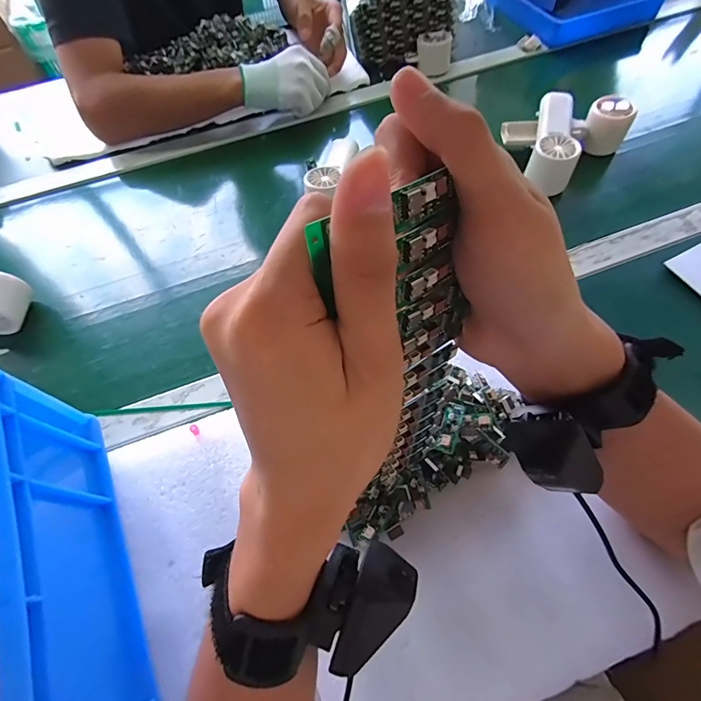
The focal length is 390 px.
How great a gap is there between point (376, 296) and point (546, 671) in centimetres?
32.1

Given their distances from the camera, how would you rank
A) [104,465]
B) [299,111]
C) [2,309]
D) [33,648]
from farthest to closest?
[299,111] > [2,309] > [104,465] > [33,648]

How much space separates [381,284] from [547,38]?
2.897ft

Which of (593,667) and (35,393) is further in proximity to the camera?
(35,393)

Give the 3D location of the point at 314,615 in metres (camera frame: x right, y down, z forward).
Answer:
(-0.017, 0.124, 0.185)

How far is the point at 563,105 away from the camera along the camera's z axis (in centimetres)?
55.7

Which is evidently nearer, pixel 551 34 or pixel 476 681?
pixel 476 681

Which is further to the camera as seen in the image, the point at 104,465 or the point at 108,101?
the point at 108,101

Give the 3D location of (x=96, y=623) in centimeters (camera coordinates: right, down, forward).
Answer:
(-17.5, 18.8, 27.1)

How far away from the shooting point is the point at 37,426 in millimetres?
290

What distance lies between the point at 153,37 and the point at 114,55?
0.493 ft

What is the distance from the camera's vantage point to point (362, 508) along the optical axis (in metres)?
0.308

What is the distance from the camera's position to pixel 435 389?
0.761 ft

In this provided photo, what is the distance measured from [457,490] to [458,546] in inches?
1.65

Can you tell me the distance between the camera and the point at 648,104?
3.915ft

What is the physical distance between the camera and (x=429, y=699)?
268 millimetres

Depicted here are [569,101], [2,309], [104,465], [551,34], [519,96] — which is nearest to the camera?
[104,465]

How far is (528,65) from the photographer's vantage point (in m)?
0.772

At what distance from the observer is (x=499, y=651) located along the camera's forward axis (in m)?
0.286

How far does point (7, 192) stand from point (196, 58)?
367 mm

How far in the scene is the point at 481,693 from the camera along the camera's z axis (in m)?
0.275

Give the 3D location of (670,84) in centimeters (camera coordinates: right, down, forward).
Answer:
(87.9, -72.9, 108.2)

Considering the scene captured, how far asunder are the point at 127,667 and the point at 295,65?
722 millimetres
